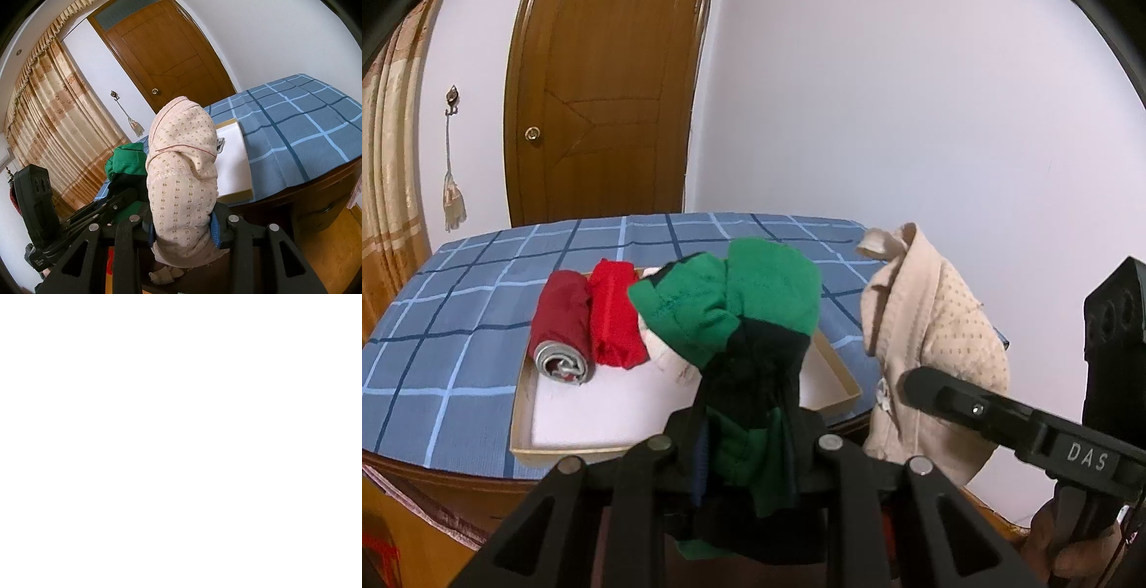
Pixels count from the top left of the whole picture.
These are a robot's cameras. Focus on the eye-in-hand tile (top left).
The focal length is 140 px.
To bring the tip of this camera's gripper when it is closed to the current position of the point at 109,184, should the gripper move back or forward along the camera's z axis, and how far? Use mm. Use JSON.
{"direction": "forward", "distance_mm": 39}

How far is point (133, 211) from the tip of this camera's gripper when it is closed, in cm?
7.9

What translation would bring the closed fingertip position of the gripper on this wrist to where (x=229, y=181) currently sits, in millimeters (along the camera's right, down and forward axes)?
(93, 15, 136)

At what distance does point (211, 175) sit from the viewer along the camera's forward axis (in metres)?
0.10

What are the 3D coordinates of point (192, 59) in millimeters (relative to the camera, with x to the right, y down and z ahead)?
(107, -999, 1184)

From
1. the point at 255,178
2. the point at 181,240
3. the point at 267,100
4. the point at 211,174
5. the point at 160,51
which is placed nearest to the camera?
the point at 181,240

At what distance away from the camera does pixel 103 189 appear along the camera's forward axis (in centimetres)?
62.1

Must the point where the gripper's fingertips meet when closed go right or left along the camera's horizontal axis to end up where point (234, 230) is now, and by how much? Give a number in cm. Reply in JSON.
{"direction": "right", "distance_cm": 2.9}

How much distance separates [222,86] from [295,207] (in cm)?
146.5

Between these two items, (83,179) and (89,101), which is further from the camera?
(83,179)

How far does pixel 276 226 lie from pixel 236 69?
1.50 m

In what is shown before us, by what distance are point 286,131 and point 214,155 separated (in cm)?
28.1

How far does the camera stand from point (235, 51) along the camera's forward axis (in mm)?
906

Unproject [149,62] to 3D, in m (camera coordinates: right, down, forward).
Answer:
(-0.333, -0.947, 1.160)

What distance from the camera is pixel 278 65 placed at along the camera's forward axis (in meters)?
0.56

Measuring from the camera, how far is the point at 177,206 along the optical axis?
0.08 metres

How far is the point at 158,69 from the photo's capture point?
47.56 inches

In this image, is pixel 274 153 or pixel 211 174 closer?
pixel 211 174

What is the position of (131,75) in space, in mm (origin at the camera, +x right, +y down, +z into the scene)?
(-521, -827, 1202)

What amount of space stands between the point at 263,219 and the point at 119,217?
1.048 ft

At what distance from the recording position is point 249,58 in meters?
0.80

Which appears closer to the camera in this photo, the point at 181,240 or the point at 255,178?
the point at 181,240

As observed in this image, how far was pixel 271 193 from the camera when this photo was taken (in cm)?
18.6

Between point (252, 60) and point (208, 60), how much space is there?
1.849 ft

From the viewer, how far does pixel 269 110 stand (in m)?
0.36

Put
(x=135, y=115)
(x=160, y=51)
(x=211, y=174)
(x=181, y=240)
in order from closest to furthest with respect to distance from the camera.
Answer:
(x=181, y=240), (x=211, y=174), (x=160, y=51), (x=135, y=115)

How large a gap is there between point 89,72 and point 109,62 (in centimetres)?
27.4
